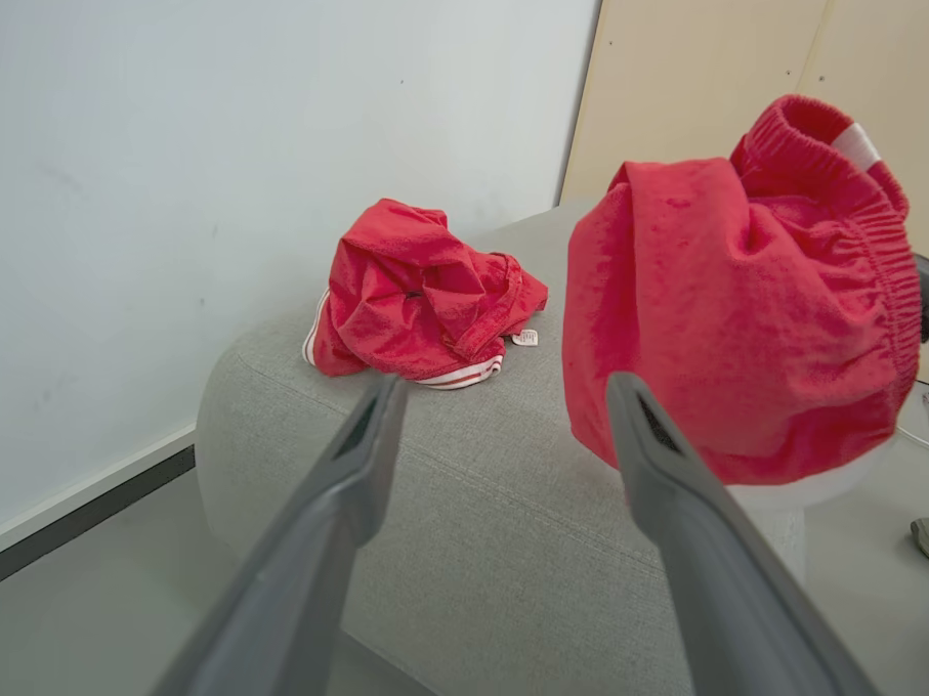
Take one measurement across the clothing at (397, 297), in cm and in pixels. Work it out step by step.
True span ≈ 15.5 cm
Endpoints: (330, 274), (504, 335)
Span in pixels = sqrt((504 - 330)^2 + (335 - 274)^2) = 184 px
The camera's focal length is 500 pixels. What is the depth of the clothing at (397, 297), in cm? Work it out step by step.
Distance = focal length * true span / span in pixels = 500 * 15.5 / 184 = 42.1 cm
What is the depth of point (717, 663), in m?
0.061
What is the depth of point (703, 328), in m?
0.176
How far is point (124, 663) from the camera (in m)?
0.498
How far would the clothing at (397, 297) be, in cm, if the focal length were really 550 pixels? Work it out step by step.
Distance = focal length * true span / span in pixels = 550 * 15.5 / 184 = 46.3 cm
